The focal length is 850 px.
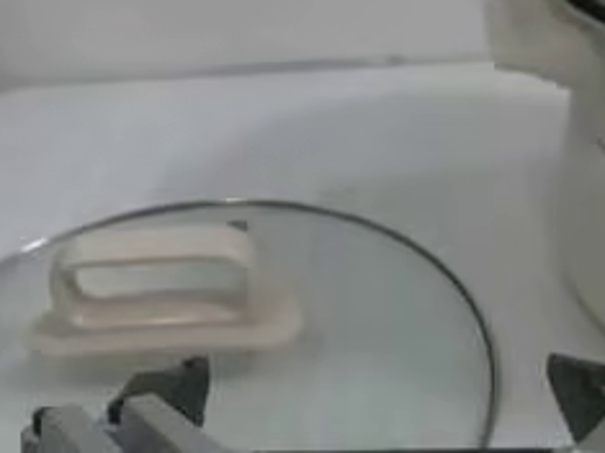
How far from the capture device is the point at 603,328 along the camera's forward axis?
390mm

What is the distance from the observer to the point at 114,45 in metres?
0.71

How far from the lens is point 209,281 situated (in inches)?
14.79

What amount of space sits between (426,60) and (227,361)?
15.09 inches

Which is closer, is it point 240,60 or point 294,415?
point 294,415

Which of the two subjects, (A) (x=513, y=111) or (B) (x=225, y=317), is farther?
(A) (x=513, y=111)

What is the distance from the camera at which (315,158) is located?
56.6 cm

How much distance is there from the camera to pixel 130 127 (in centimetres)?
64.0

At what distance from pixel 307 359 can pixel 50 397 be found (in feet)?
0.38

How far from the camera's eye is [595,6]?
31.9 cm

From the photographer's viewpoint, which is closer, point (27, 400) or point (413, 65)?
point (27, 400)

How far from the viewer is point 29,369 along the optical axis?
0.41 m

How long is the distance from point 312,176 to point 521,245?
0.15 m

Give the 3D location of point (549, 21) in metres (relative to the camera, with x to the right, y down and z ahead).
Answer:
(0.102, -0.084, 0.342)

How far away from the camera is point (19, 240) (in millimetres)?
513

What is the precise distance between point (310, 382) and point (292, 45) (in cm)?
38.6

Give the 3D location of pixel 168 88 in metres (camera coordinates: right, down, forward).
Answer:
(-0.110, -0.114, 0.700)

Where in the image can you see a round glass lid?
(150, 348)
